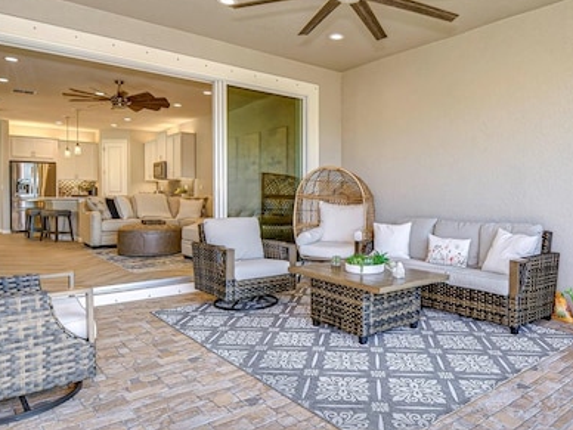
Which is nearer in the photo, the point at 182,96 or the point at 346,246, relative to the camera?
the point at 346,246

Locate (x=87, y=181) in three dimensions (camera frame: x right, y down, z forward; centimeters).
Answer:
(-522, -94, 1302)

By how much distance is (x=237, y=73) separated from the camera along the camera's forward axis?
561 centimetres

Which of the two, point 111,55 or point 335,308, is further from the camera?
point 111,55

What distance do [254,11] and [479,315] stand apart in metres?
3.56

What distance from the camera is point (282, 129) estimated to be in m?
6.20

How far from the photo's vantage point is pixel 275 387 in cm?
268

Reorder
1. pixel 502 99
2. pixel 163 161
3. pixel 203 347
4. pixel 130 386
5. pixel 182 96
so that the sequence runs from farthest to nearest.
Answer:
pixel 163 161, pixel 182 96, pixel 502 99, pixel 203 347, pixel 130 386

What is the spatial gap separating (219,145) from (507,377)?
4.07 m

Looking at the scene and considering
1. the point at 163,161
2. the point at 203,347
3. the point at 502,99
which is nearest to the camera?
the point at 203,347

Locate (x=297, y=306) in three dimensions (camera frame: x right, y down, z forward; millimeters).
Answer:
(135, 900, 4472)

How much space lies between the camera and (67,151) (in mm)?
12653

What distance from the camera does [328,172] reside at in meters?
6.39

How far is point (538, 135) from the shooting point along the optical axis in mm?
3992

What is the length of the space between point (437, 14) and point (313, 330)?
2.61 metres

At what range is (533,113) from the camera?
4023 mm

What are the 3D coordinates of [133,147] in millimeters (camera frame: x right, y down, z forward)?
(-3876, -1793, 12379)

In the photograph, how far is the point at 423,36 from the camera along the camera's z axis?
4823mm

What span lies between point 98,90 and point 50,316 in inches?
264

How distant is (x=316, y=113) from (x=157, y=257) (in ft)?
12.1

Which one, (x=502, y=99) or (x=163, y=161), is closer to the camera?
(x=502, y=99)

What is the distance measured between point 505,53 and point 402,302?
2.80m

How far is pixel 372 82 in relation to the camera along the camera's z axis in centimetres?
596
